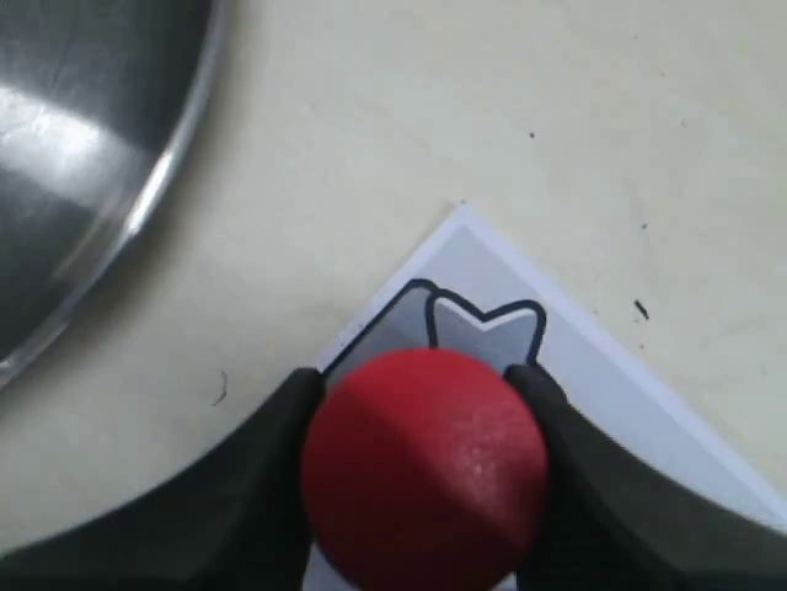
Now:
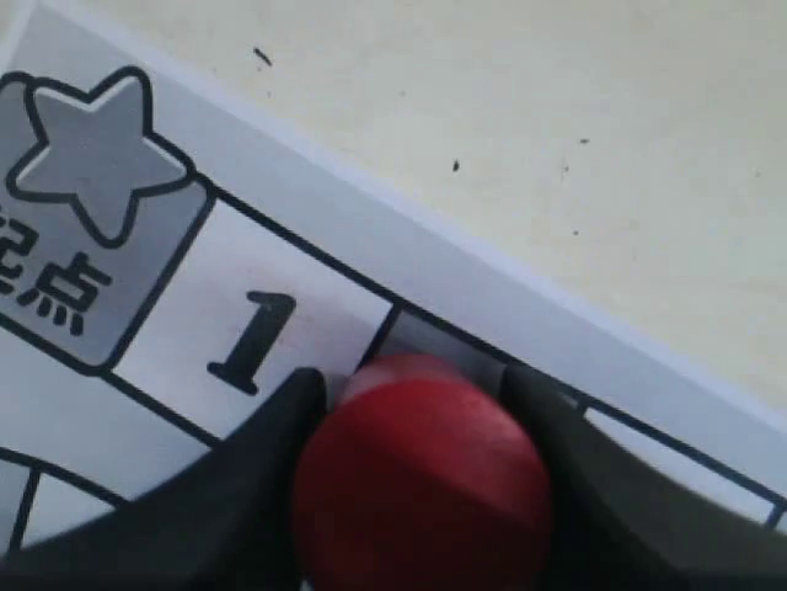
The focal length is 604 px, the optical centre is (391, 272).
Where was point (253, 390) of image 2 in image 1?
out of view
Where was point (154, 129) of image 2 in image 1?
[537, 361]
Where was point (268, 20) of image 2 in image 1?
[651, 279]
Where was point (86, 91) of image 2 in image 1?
[484, 311]
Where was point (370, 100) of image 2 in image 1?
[734, 372]
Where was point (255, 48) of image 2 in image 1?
[636, 301]
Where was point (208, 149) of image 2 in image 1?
[581, 386]
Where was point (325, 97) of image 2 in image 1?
[693, 360]
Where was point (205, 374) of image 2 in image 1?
out of view
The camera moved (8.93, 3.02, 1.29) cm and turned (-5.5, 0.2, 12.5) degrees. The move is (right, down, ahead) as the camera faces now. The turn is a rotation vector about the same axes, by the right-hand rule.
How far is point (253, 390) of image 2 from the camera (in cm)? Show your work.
In image 1: out of view, so can't triangulate
Estimated depth ≈ 13.2 cm
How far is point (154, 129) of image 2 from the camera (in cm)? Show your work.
In image 1: (537, 361)
Lens distortion: small
Corrected for the turn = (537, 361) rotated by (5.5, -0.2, -12.5) degrees = (543, 270)
Disparity in x = 543 - 154 = 389 px
Pixels from centre = 543 - 391 = 152 px
Depth = (focal length × move right - pixels from centre × move ahead) / disparity = (604 × 8.93 - 152 × 1.29) / 389 = (5393.72 - 196.08) / 389 = 5197.64 / 389 = 13.4 cm
